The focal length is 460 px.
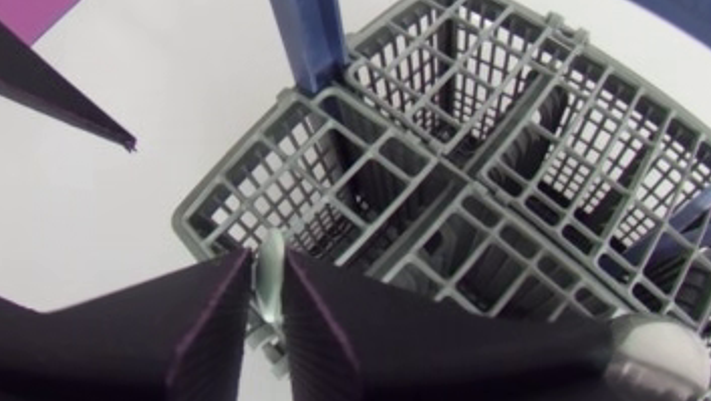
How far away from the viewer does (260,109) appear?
0.996ft

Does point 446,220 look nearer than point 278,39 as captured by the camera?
Yes

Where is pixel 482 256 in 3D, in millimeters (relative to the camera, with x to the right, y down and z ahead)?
(37, 17, 128)

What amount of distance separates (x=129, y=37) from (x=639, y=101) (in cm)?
39.4

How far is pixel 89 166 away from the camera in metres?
0.305

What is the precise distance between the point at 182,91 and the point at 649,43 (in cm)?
36.3

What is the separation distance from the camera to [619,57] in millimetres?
281

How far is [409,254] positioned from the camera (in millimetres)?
126

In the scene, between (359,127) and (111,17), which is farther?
(111,17)

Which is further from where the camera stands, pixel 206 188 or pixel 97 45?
pixel 97 45

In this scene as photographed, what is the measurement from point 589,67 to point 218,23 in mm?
299

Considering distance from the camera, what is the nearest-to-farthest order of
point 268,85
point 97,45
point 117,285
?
point 117,285 < point 268,85 < point 97,45

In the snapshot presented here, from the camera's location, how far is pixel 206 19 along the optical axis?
1.152 ft

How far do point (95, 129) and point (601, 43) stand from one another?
1.064 ft

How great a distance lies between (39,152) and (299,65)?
0.306m

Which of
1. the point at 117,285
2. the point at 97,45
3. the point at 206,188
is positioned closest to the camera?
the point at 206,188

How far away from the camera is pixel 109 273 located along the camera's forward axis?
0.880ft

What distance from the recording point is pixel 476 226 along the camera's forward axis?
12.6 cm

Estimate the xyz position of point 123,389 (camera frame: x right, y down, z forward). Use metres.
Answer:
(-0.021, 0.019, 0.037)

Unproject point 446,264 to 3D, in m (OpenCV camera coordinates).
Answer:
(0.027, 0.019, 0.134)

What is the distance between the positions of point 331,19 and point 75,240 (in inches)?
10.19

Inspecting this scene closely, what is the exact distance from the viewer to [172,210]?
0.924 ft

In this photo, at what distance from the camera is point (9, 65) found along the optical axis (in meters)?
0.085
